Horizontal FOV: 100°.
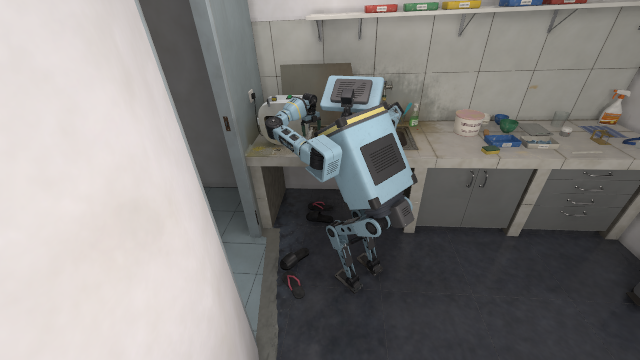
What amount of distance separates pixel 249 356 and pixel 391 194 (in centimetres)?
98.6

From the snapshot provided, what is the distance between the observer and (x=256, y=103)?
2201 mm

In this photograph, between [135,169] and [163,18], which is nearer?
[135,169]

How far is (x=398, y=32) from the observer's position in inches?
78.79

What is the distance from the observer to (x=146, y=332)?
48.3cm

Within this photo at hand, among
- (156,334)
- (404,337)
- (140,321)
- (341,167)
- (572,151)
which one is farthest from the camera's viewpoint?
(572,151)

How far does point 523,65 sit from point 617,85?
2.438ft

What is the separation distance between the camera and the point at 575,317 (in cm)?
164.6

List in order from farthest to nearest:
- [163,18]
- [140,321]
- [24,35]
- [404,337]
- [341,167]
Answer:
1. [163,18]
2. [404,337]
3. [341,167]
4. [140,321]
5. [24,35]

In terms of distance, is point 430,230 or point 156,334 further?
point 430,230

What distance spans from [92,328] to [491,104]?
266.0 centimetres

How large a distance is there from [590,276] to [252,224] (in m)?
2.47

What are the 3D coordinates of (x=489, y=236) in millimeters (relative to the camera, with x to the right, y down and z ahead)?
(1384, 461, 2216)

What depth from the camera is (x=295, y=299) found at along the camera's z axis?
1.83m

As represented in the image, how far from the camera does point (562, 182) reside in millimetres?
1927

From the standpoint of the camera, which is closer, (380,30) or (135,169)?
(135,169)

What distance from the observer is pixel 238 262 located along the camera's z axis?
2107 millimetres

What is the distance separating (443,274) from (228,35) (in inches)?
84.55

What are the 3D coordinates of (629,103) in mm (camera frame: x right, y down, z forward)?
(2344, -579, 2055)

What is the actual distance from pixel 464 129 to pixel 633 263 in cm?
151.9

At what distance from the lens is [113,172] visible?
16.61 inches

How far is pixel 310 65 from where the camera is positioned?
217.6 cm

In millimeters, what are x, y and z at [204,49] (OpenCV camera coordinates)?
(-642, -725, 1507)
